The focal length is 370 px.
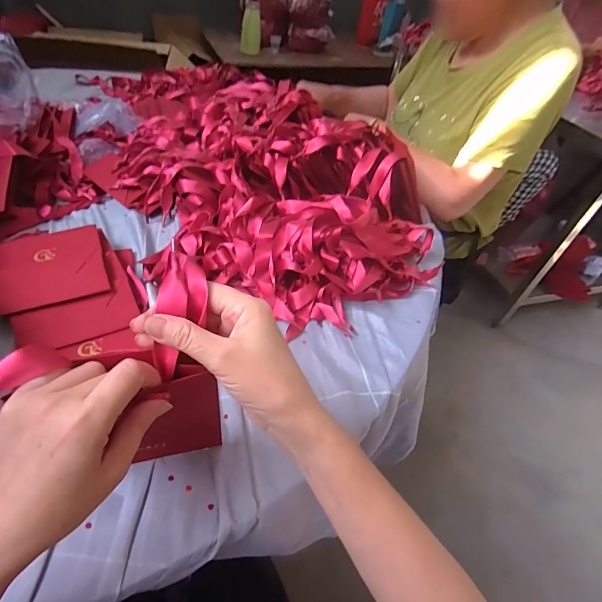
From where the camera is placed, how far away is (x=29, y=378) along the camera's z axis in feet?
0.670

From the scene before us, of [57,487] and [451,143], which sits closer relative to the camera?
[57,487]

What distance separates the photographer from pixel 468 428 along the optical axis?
4.451 ft

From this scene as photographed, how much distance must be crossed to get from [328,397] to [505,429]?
123.4 centimetres

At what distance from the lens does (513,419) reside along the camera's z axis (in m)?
1.395

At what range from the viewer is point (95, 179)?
65.0 centimetres

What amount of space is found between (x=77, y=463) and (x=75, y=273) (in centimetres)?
33.5

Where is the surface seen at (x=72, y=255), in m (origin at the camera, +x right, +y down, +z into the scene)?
(-0.301, -0.057, 0.461)

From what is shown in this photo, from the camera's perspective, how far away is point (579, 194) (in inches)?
89.98

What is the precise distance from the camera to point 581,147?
7.715 ft

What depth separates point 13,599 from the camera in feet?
0.738

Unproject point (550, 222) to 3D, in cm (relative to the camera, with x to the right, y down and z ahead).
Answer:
(144.7, -43.1, 244.5)

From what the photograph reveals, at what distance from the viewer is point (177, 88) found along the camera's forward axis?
0.933 meters

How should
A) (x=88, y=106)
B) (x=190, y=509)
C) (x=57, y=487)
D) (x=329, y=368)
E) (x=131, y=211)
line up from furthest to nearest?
(x=88, y=106) → (x=131, y=211) → (x=329, y=368) → (x=190, y=509) → (x=57, y=487)

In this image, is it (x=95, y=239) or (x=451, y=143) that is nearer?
(x=95, y=239)

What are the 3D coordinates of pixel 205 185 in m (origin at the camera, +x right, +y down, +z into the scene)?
(-0.147, -0.167, 0.560)

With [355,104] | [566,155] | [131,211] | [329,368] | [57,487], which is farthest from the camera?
[566,155]

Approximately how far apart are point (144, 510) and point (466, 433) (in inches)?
51.69

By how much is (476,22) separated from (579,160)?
6.554 ft

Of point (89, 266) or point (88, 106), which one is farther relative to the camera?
point (88, 106)

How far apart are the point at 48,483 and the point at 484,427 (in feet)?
4.837

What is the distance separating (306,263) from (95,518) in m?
0.360

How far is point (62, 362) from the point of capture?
219 mm
